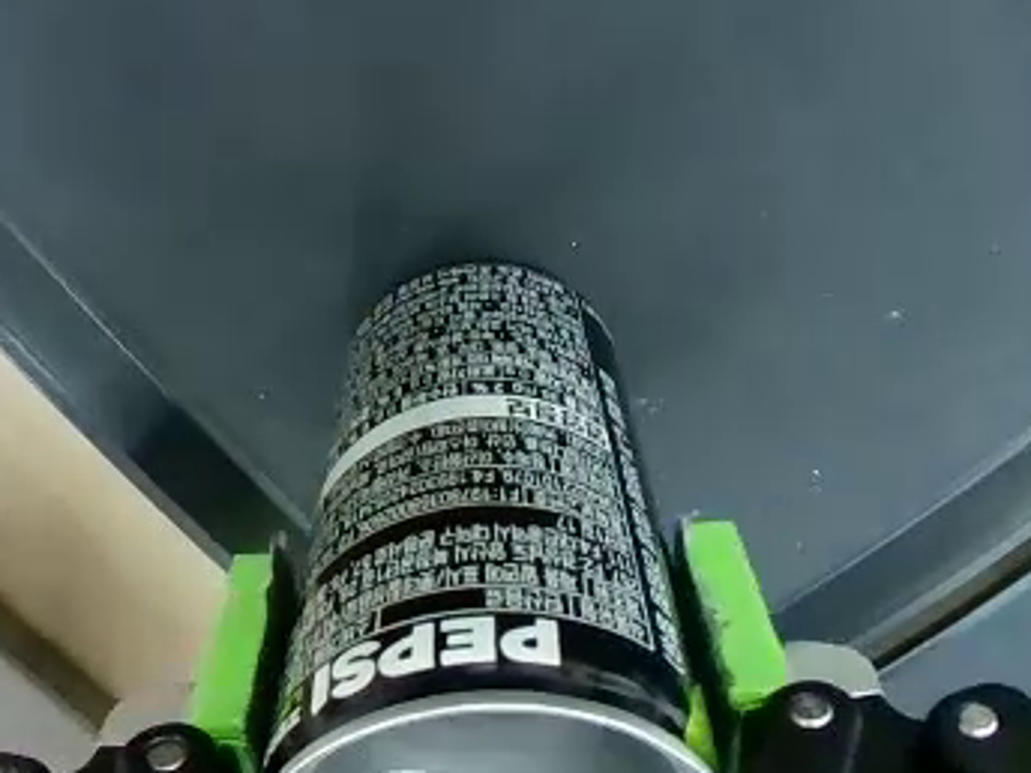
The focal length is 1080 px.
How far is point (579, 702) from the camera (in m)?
0.095
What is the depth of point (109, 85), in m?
0.189
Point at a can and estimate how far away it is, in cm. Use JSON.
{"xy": [484, 771], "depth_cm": 9.7}
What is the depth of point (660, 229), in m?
0.199
